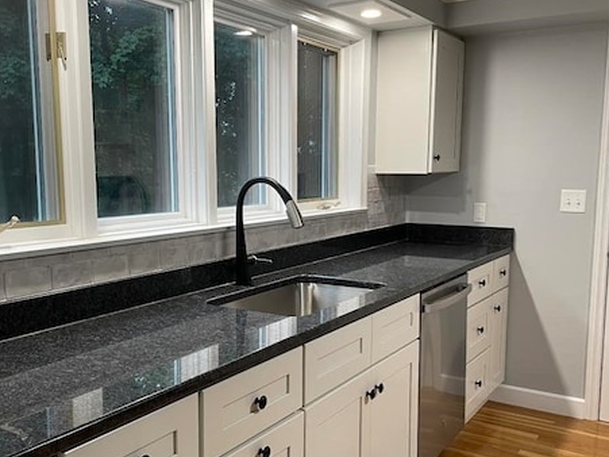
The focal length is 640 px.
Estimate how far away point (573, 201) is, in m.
3.48
